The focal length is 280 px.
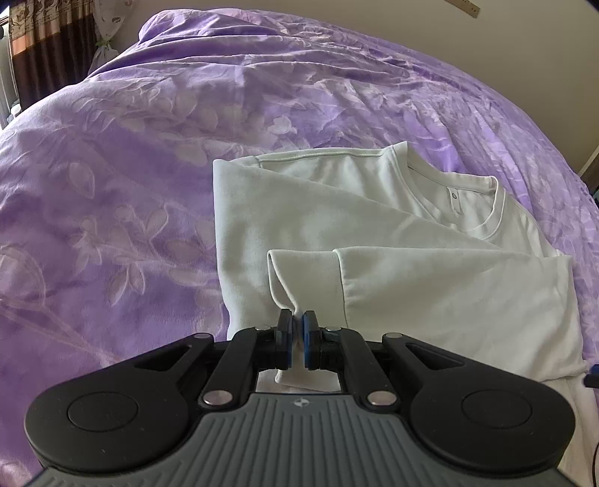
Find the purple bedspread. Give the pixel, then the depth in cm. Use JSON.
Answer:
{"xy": [150, 150], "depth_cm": 22.9}

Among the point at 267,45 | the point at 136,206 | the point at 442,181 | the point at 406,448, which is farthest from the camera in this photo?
the point at 267,45

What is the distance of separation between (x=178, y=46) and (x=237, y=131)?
26.5 centimetres

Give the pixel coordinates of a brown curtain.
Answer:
[49, 45]

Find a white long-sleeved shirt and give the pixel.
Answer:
(374, 240)

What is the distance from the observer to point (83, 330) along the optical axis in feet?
0.46

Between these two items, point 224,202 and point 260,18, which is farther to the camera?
point 260,18

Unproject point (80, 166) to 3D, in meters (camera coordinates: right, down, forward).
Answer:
(-0.203, -0.078, 0.190)

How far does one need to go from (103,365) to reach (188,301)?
0.08 m

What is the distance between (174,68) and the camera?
0.30 meters

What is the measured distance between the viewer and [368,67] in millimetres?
523

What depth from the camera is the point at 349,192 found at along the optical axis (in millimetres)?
249

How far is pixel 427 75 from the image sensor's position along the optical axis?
2.138ft

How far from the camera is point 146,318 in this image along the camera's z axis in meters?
0.16

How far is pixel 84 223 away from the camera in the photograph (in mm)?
178

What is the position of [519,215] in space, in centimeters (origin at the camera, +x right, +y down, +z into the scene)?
(33.6, -5.4, 32.9)

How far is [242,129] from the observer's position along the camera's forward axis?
0.28m

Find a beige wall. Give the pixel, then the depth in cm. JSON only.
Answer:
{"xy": [449, 45], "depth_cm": 120.5}

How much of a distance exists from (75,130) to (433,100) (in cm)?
67.4

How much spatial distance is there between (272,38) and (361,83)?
0.648ft

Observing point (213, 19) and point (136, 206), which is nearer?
point (136, 206)
